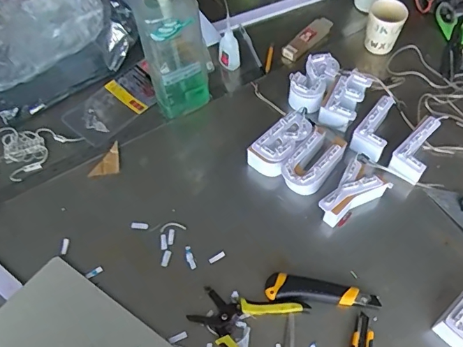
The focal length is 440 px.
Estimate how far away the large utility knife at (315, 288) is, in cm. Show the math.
Edges: (264, 290), (378, 298)
Actual span across the view ≈ 17.0 cm
Span in pixels = √((378 - 264)² + (298 - 290)²) = 114 px
Distance = focal length · actual span / span in pixels = 440 · 17.0 / 114 = 65.6 cm
